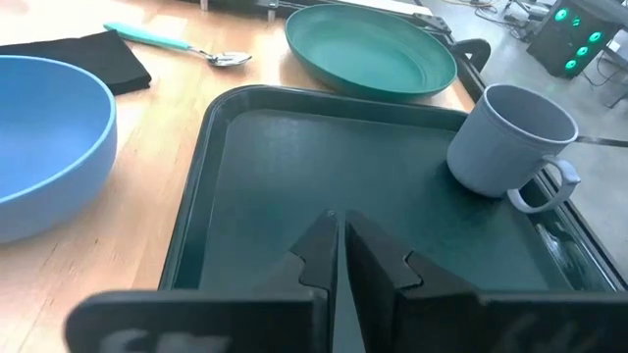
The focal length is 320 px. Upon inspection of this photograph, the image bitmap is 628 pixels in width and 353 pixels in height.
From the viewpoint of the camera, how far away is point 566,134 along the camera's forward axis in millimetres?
289

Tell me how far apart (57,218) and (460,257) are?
30.1 cm

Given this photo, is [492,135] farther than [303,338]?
Yes

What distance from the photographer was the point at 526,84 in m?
2.518

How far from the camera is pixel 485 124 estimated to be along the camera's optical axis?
0.292 m

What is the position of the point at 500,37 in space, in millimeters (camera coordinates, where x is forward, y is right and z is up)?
(3142, 1847, 1379)

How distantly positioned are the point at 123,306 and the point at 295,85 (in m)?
0.402

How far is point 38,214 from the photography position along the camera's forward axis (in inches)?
7.23

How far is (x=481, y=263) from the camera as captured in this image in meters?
0.276

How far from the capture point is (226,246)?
0.789 feet

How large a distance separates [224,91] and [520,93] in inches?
12.60

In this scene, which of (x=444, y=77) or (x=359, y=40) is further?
(x=359, y=40)

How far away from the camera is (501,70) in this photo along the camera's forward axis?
2.614 metres

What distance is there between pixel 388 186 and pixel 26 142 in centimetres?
31.6

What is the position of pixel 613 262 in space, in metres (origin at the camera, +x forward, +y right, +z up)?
(0.279, 0.262, -0.076)

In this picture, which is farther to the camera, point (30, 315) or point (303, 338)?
point (30, 315)

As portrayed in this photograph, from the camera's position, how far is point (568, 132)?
28.8cm
